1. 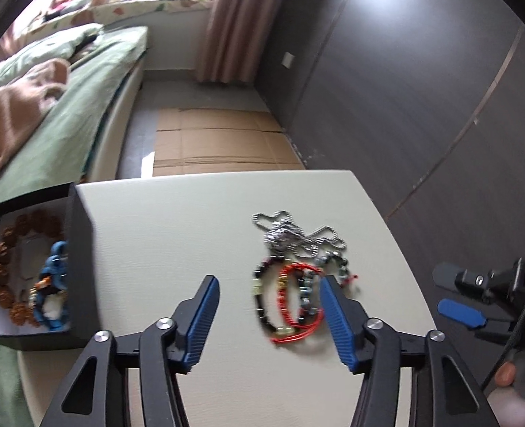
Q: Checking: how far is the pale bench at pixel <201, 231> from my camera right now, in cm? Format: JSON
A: {"answer_cm": 20.4}
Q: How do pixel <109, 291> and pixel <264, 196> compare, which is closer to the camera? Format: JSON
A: {"answer": "pixel <109, 291>"}
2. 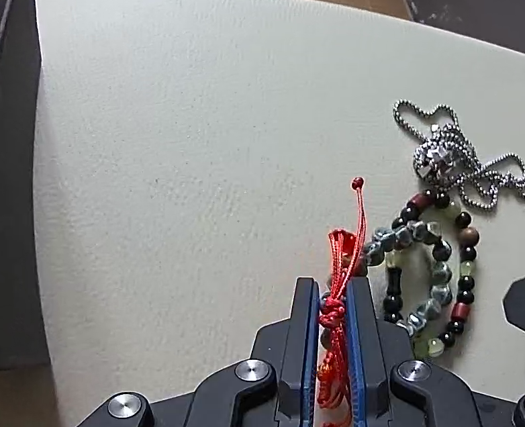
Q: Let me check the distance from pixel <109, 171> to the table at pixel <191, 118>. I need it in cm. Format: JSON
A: {"answer_cm": 3.8}
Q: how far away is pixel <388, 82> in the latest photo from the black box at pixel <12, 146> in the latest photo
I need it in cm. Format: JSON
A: {"answer_cm": 17.2}
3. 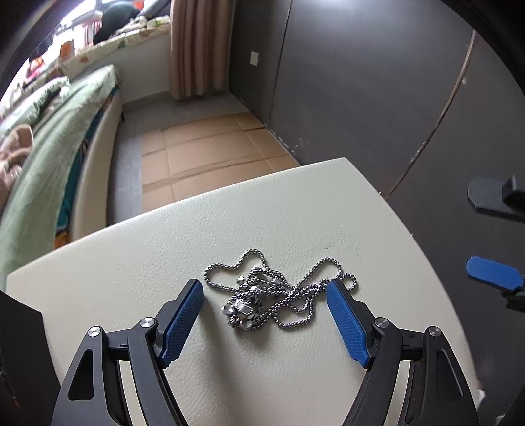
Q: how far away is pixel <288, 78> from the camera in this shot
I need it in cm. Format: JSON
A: {"answer_cm": 70.2}
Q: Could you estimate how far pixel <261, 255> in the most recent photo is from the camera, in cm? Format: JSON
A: {"answer_cm": 13.7}
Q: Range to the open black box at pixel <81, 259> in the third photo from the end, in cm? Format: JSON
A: {"answer_cm": 12.0}
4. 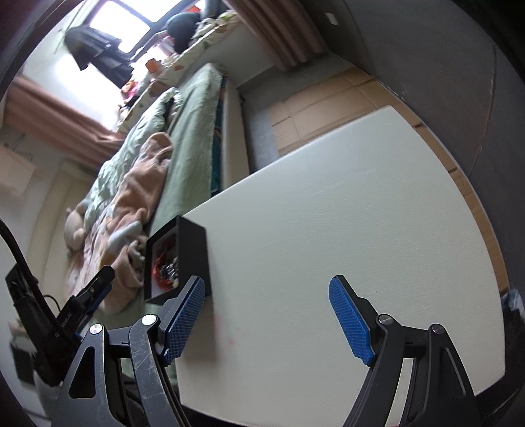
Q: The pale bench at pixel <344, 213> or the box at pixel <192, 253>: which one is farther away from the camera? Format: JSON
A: {"answer": "box"}
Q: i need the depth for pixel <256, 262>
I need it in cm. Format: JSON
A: {"answer_cm": 24.9}
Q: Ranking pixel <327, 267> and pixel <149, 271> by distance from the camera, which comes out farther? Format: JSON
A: {"answer": "pixel <149, 271>"}
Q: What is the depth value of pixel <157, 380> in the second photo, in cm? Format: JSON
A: {"answer_cm": 12.3}
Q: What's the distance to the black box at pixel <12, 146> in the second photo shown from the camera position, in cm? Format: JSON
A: {"answer_cm": 9.9}
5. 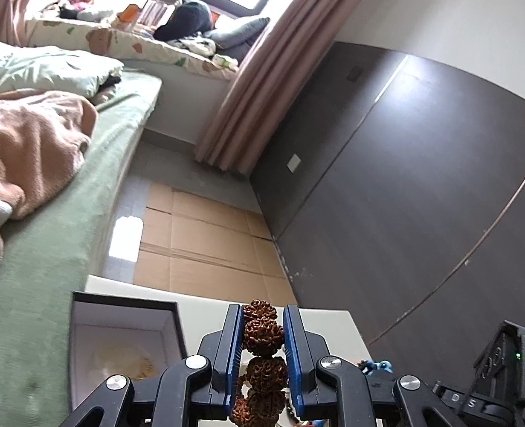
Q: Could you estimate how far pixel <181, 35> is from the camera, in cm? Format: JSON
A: {"answer_cm": 143.9}
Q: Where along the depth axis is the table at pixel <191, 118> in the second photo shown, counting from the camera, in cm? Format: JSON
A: {"answer_cm": 15.7}
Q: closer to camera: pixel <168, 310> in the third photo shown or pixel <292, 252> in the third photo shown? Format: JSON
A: {"answer": "pixel <168, 310> in the third photo shown"}
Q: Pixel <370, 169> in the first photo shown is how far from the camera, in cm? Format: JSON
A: {"answer_cm": 68.6}
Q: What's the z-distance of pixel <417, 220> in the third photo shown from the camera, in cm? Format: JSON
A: {"answer_cm": 44.0}
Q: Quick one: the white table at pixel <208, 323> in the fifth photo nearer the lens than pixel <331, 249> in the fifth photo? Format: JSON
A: {"answer": true}
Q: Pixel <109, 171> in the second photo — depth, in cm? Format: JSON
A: {"answer_cm": 14.1}
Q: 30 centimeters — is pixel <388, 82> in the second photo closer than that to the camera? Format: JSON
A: {"answer": true}
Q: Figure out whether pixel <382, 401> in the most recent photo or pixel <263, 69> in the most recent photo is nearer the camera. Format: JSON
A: {"answer": "pixel <382, 401> in the most recent photo"}
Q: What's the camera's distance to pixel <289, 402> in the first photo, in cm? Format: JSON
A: {"answer_cm": 12.8}
